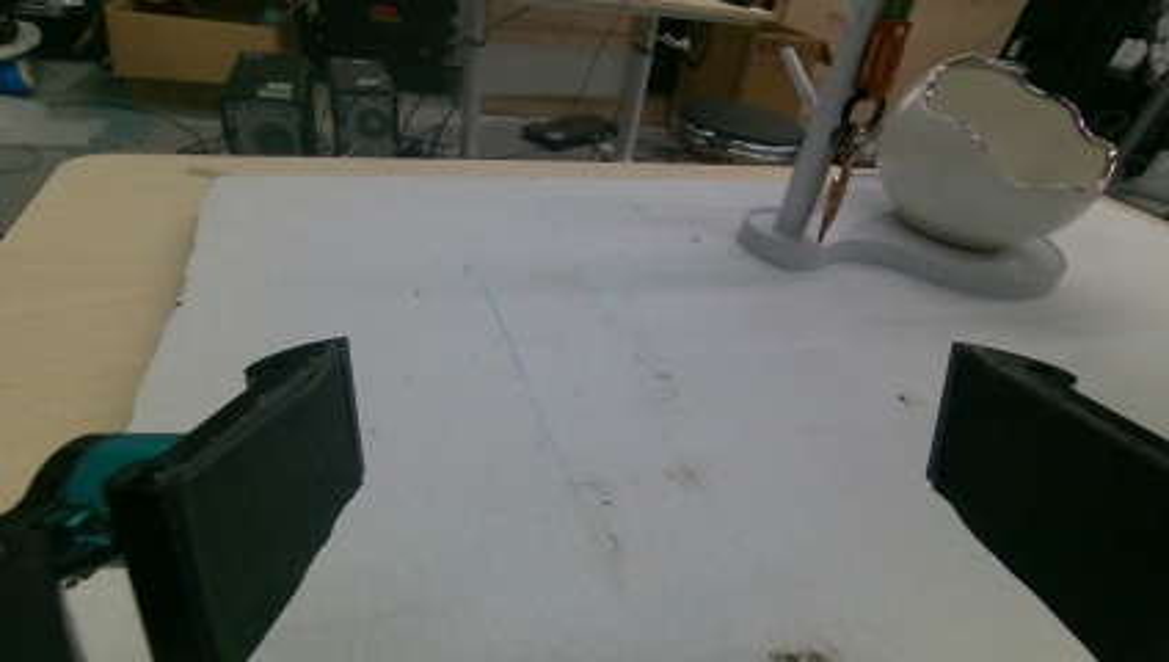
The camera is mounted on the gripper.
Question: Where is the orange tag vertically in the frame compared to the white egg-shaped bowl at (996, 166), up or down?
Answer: up

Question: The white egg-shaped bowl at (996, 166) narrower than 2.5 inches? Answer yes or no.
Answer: No.

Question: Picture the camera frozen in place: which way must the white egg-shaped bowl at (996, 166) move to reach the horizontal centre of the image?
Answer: left

